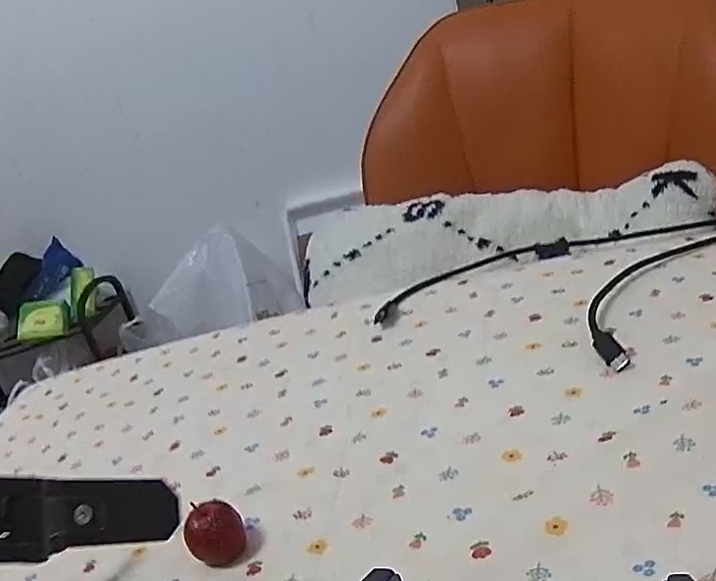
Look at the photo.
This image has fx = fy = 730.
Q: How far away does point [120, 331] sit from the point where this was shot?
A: 171.9cm, roughly.
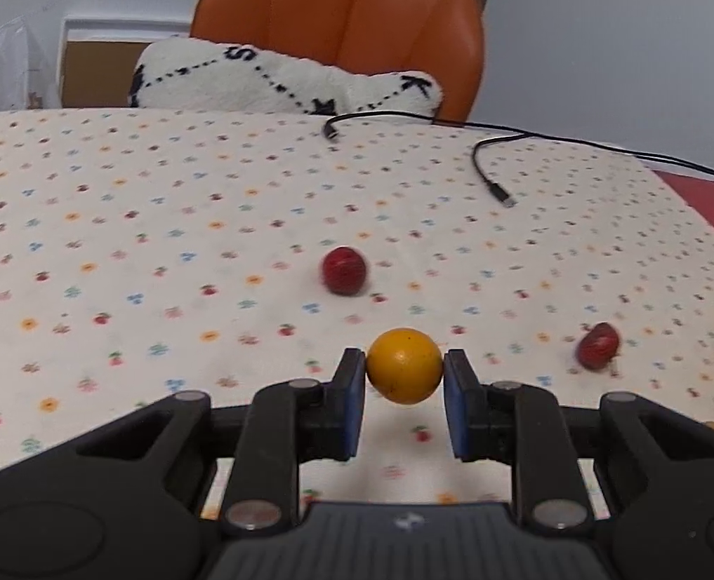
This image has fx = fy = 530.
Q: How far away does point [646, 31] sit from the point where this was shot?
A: 99.9cm, roughly.
